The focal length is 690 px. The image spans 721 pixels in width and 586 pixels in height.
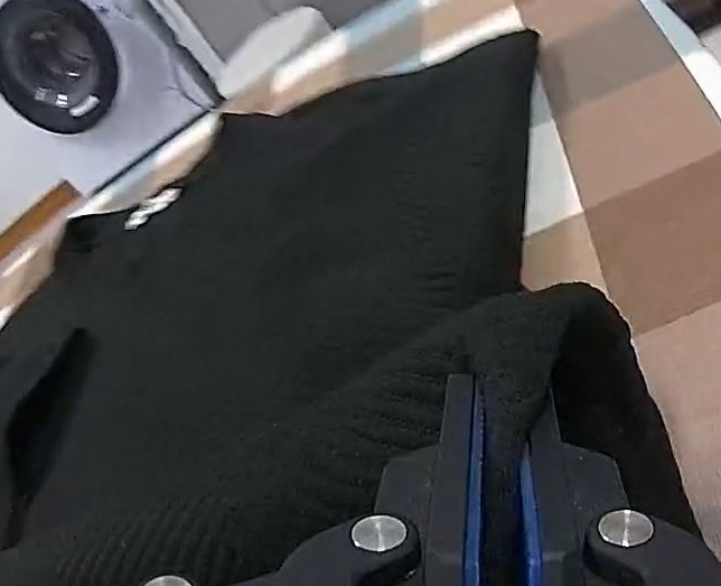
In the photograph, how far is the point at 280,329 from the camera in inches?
12.31

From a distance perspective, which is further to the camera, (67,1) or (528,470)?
(67,1)

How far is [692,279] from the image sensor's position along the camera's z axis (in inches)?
8.78

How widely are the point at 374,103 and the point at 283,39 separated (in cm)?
125.1

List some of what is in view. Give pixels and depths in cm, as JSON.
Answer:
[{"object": "sweater", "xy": [295, 308], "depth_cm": 31.7}]

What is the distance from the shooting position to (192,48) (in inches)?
72.18

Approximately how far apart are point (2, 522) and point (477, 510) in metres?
0.335

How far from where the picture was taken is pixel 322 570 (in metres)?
0.077

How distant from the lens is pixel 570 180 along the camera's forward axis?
11.45 inches

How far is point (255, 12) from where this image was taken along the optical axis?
1.722 metres

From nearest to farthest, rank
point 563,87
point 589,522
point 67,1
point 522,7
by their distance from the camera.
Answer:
point 589,522 < point 563,87 < point 522,7 < point 67,1

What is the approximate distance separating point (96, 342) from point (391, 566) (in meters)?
0.379

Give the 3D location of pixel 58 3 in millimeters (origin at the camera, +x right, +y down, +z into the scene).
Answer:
(-956, -836, 1809)

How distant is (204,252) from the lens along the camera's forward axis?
411 millimetres

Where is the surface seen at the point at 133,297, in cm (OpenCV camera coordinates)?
(-14.8, 0.5, 42.9)

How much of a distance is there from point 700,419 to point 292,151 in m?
0.309

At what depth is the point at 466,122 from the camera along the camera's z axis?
33.3 centimetres

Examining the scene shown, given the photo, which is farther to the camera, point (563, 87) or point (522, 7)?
point (522, 7)
